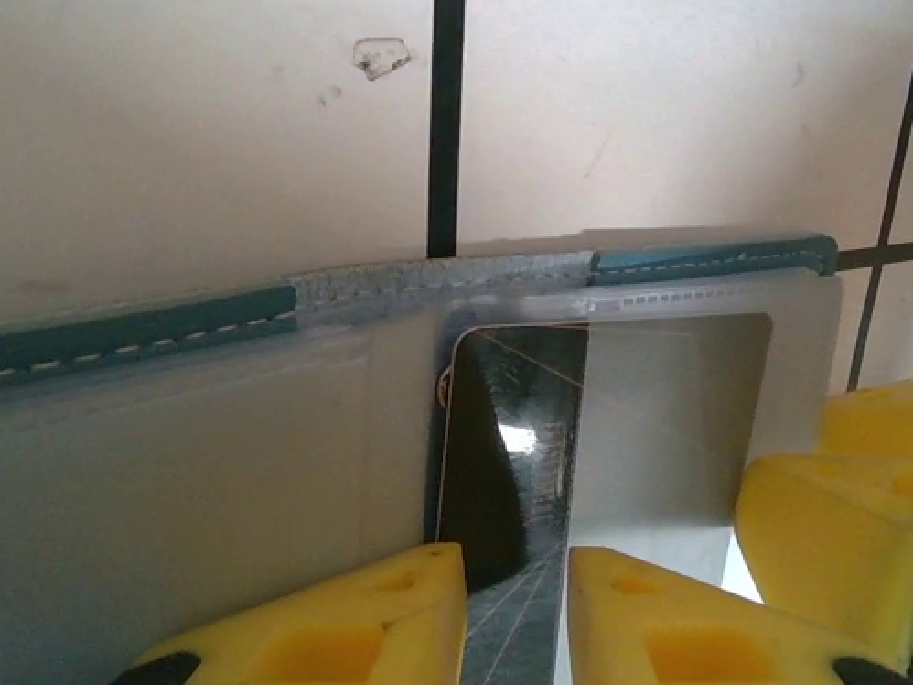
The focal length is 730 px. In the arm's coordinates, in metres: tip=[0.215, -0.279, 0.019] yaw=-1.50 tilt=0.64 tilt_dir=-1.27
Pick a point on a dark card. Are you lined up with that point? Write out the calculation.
Dark card: pixel (513, 458)
Spot straight below the gripper: (507, 573)
Offset right in the image ≈ 0.002 m
Offset up in the image ≈ 0.016 m
Image right, in the arm's axes = (cos(yaw), sin(yaw)) = (cos(-1.50), sin(-1.50)) = (0.071, -0.997)
Image up, in the arm's axes = (-sin(yaw), cos(yaw)) = (0.997, 0.071)
Move = offset right × image right + offset up × image up = 0.002 × (0.071, -0.997) + 0.016 × (0.997, 0.071) = (0.016, -0.001) m
New position = tip + move = (0.215, -0.279) + (0.016, -0.001) = (0.231, -0.280) m
Distance to move = √(0.016² + (-0.001)²) = 0.016 m
Lined up (within 0.02 m)? 0.016 < 0.02, so yes
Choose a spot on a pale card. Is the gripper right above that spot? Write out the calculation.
Pale card: pixel (670, 394)
Spot straight below the gripper: (507, 573)
Offset right in the image ≈ 0.028 m
Offset up in the image ≈ 0.018 m
Image right, in the arm's axes = (cos(yaw), sin(yaw)) = (cos(-1.50), sin(-1.50)) = (0.071, -0.997)
Image up, in the arm's axes = (-sin(yaw), cos(yaw)) = (0.997, 0.071)
Move = offset right × image right + offset up × image up = 0.028 × (0.071, -0.997) + 0.018 × (0.997, 0.071) = (0.020, -0.027) m
New position = tip + move = (0.215, -0.279) + (0.020, -0.027) = (0.235, -0.306) m
Distance to move = √(0.020² + (-0.027)²) = 0.034 m
Lined up (within 0.02 m)? 0.034 ≥ 0.02, so no
